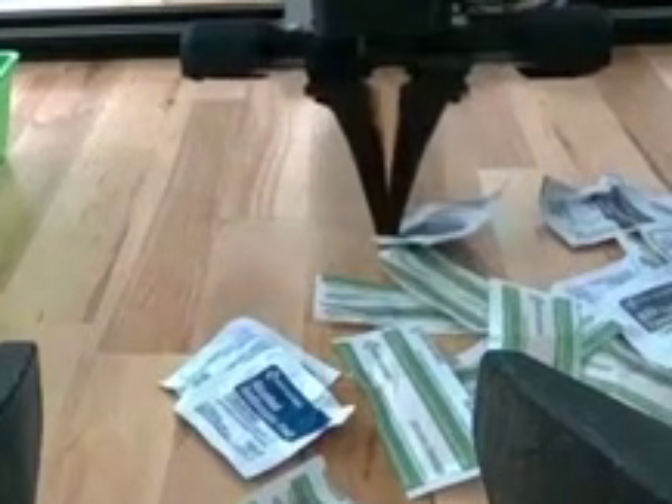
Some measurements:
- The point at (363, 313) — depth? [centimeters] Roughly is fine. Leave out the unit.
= 43
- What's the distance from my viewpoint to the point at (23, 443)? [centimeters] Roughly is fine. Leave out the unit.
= 9
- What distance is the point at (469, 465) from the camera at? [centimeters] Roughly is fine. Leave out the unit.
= 35
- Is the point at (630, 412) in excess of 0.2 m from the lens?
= no
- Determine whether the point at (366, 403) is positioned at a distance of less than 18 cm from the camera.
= no
